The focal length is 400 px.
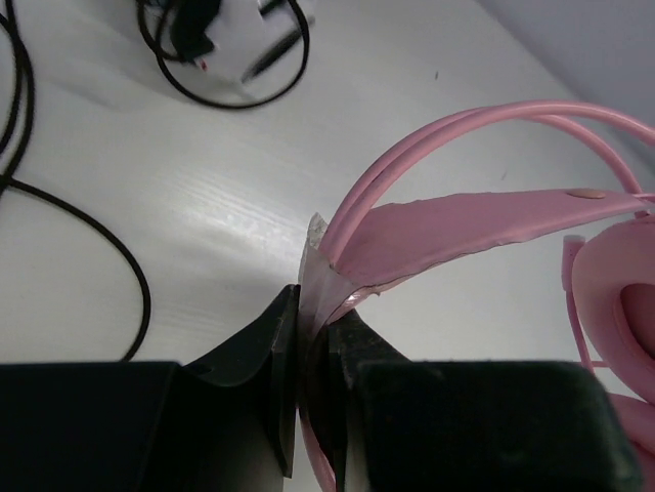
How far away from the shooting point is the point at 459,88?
0.450 meters

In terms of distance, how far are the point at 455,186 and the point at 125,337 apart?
348 mm

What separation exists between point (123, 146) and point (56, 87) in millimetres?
49

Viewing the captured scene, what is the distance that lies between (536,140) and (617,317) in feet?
1.347

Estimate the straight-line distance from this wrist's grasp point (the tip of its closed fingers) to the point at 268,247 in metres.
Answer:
0.174

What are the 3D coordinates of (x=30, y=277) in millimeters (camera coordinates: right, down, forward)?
(-178, 15, 234)

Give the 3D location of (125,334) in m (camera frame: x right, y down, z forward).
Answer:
(-0.134, 0.054, 0.259)

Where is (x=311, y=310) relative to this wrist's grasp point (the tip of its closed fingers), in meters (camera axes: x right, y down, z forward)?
(0.001, 0.000, -0.037)

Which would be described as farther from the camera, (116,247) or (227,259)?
(227,259)

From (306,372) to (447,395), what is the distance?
0.082 metres

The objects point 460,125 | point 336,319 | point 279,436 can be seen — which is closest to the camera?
point 279,436

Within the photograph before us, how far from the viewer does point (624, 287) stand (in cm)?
17.7

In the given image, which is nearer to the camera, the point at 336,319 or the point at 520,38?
the point at 336,319

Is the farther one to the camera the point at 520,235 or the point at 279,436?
the point at 520,235

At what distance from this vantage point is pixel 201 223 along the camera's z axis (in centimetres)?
29.0

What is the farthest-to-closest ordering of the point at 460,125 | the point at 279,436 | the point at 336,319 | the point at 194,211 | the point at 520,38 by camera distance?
the point at 520,38, the point at 194,211, the point at 460,125, the point at 336,319, the point at 279,436

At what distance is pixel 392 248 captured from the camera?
0.122m

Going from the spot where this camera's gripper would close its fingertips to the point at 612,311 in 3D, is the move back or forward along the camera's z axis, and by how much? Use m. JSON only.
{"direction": "forward", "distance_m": 0.036}

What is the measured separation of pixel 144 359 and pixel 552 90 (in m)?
0.604

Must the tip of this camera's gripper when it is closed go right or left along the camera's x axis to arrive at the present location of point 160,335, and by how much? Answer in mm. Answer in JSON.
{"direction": "left", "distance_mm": 110}

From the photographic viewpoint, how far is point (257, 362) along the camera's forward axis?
0.080 m

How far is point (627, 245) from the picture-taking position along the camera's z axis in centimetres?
16.6

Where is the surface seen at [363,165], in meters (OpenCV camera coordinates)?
(0.031, -0.080, 0.371)

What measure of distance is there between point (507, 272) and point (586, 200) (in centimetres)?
35.3

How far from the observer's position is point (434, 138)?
14.4 centimetres

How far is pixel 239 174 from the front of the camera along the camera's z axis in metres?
0.307

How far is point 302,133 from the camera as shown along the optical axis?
338 millimetres
